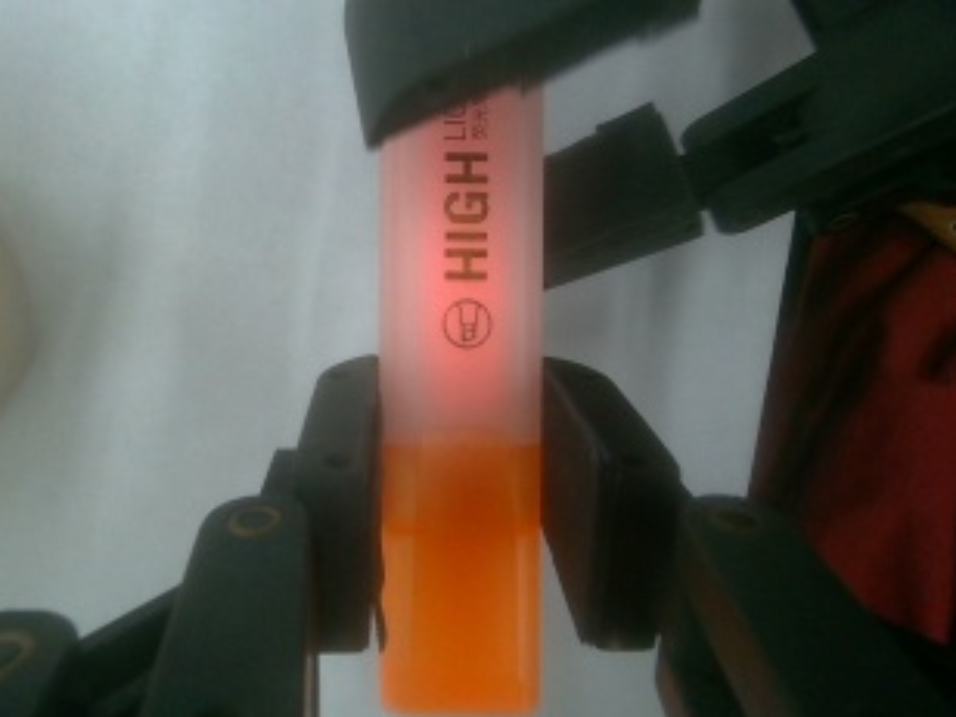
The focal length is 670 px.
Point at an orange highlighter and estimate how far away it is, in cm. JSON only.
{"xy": [460, 162], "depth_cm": 8.2}
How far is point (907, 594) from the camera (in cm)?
22.4
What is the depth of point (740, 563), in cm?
6.2
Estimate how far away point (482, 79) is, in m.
0.074
